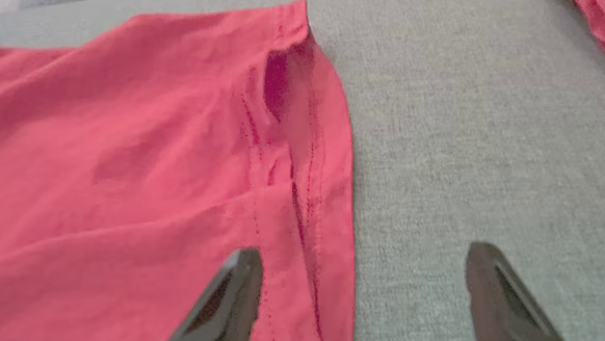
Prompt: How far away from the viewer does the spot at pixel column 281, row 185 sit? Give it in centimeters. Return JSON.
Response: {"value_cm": 17.9}

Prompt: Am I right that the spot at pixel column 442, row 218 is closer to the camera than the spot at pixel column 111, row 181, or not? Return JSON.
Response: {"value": true}

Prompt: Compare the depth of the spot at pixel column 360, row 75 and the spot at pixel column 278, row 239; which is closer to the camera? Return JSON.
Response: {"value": "spot at pixel column 278, row 239"}

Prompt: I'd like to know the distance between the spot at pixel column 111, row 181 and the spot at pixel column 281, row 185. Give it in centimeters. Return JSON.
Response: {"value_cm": 6.8}

